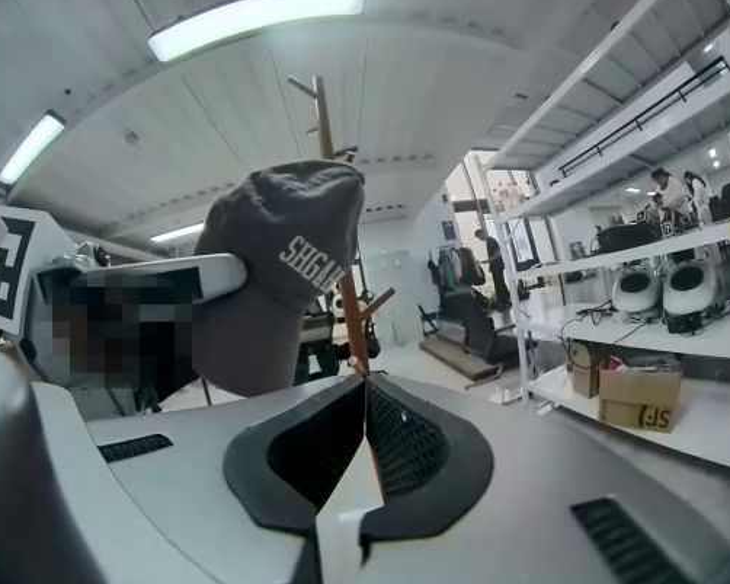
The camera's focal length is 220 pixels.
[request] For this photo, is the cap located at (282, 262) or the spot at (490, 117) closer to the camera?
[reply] Going with the cap located at (282, 262).
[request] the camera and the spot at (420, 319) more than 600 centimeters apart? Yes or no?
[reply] no
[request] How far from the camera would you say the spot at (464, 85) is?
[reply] Roughly 146 centimeters from the viewpoint.
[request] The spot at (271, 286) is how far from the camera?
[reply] It's roughly 15 centimeters from the lens.
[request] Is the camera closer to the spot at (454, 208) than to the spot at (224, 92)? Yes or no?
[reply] no
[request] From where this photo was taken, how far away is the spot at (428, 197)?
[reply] I'd say 368 centimeters.
